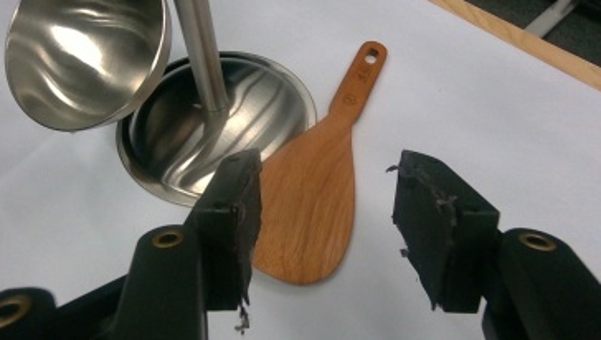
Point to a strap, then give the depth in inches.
not in this picture
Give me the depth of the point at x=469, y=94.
11.7 in
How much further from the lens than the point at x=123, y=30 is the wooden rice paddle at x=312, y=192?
1.5 in
